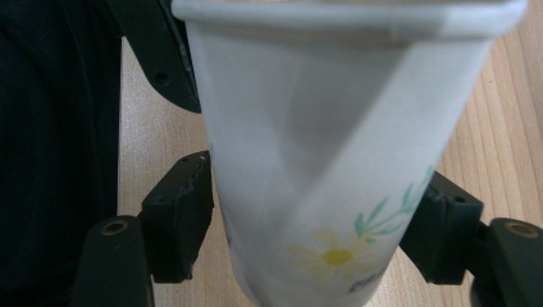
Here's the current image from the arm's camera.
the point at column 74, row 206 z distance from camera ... 17.7cm
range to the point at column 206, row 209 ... 8.3cm
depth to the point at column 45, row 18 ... 19.5cm
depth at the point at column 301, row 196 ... 6.1cm
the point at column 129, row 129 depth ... 13.4cm
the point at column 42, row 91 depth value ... 17.6cm
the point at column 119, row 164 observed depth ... 13.1cm
